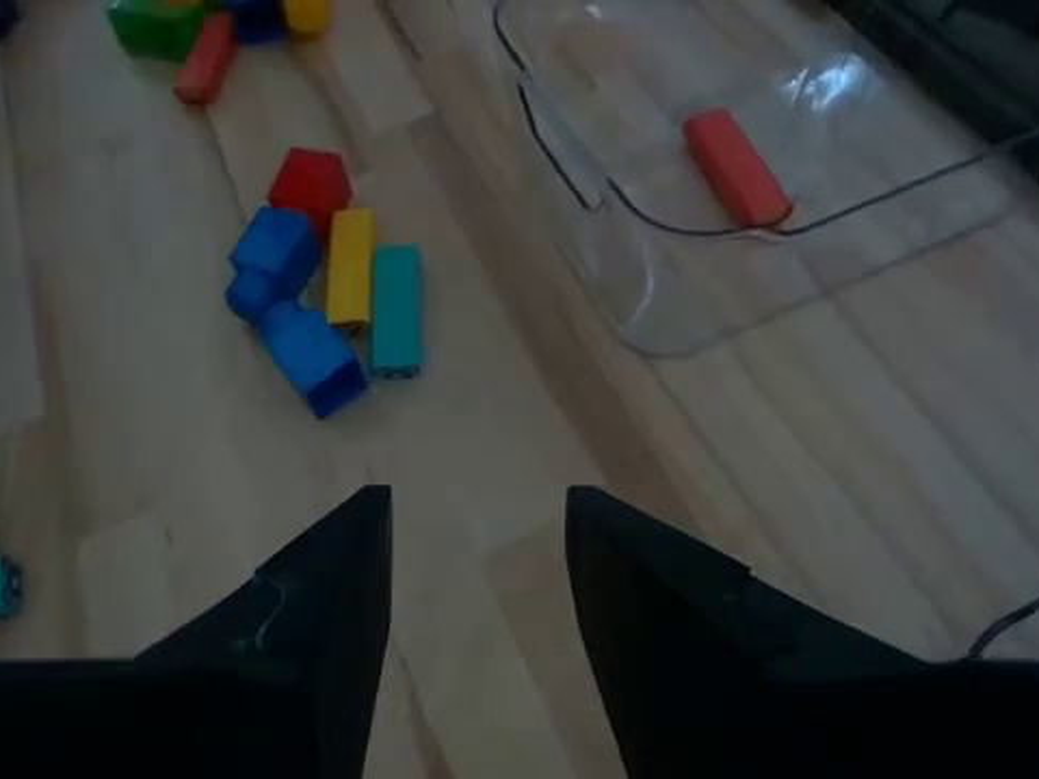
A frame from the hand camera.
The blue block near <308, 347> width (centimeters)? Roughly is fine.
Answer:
3cm
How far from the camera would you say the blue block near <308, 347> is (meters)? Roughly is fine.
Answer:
0.34m
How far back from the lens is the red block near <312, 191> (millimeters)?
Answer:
385mm
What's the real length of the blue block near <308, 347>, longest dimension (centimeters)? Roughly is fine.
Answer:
6cm
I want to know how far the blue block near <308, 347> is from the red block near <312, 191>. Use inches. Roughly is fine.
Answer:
4in
